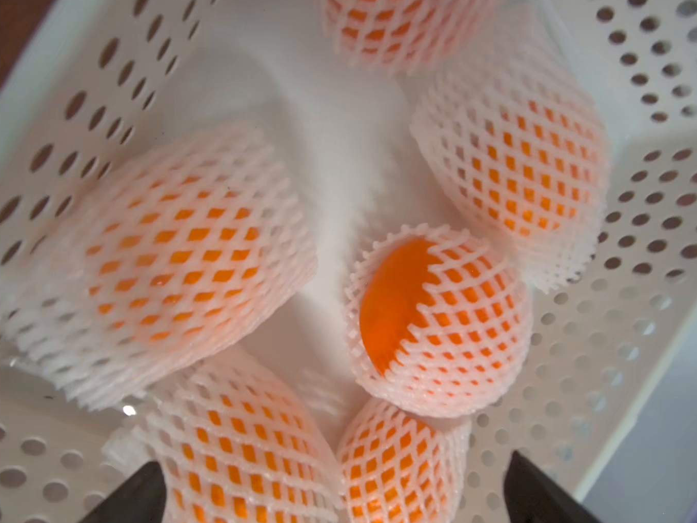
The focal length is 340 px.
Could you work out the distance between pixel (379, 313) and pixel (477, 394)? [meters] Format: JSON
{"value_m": 0.054}
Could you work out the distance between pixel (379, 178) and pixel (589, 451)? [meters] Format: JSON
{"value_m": 0.168}
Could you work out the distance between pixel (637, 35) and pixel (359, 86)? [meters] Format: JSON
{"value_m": 0.155}
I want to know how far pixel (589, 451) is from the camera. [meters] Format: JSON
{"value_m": 0.173}
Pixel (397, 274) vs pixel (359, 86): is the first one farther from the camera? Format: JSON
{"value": false}
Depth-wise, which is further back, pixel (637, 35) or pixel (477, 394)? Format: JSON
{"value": "pixel (637, 35)"}
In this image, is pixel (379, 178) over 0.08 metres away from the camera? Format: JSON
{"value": true}
